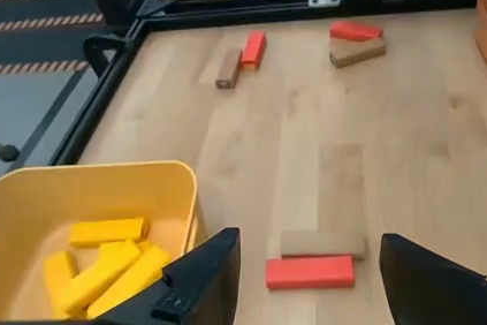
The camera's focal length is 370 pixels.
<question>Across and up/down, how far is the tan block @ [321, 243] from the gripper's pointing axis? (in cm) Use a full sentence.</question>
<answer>To line the gripper up with the tan block @ [321, 243] in its own frame, it should move 2.3 cm to the right and 11.2 cm down.</answer>
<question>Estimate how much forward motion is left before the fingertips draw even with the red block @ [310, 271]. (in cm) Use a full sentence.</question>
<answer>Only counting the approach direction, the red block @ [310, 271] is forward of the fingertip plane by 18.2 cm.</answer>
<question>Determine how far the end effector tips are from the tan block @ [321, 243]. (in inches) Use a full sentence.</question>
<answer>From the end effector fingertips to the tan block @ [321, 243] it is 9.4 in.</answer>
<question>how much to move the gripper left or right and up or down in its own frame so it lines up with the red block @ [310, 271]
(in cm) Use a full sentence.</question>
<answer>The in-plane displacement from the gripper axis to the red block @ [310, 271] amounts to 1.1 cm to the right and 12.4 cm down.</answer>
